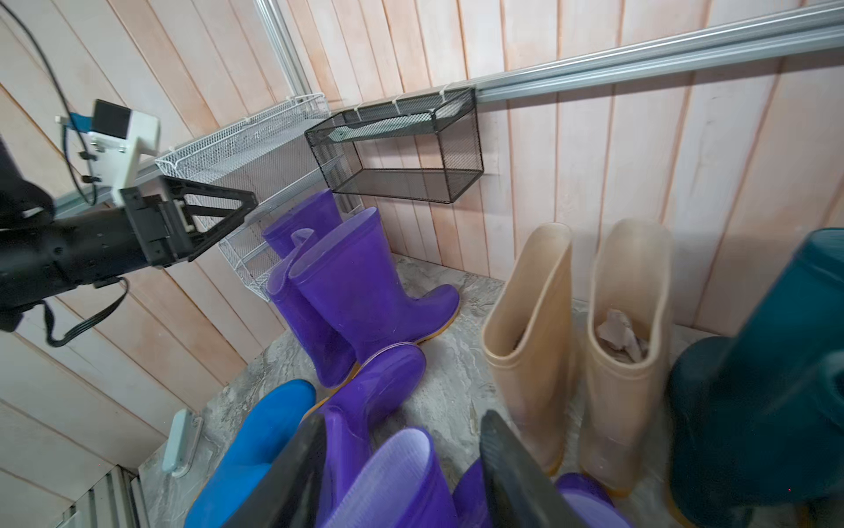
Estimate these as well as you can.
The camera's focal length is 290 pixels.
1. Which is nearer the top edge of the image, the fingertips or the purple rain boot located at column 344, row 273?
The purple rain boot located at column 344, row 273.
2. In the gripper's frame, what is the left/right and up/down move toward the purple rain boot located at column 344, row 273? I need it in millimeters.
left: 97 / down: 132
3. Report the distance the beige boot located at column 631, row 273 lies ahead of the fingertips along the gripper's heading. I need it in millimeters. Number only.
189
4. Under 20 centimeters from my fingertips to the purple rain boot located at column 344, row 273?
No.
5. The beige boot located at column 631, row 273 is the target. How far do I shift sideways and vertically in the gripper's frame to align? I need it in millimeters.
right: 218 / down: 50
